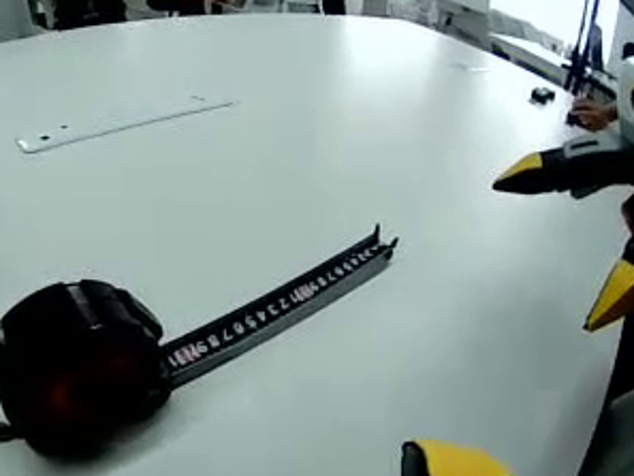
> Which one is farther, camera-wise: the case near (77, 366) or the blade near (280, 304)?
The blade
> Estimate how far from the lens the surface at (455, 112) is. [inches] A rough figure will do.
33 inches
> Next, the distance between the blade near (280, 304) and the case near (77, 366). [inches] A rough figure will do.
6 inches
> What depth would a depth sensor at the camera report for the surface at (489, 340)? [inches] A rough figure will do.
14 inches
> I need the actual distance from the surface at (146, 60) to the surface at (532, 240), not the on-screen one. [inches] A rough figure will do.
27 inches
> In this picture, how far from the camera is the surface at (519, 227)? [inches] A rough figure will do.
20 inches
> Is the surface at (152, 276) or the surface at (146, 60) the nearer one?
The surface at (152, 276)
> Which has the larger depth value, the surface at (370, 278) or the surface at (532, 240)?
The surface at (532, 240)
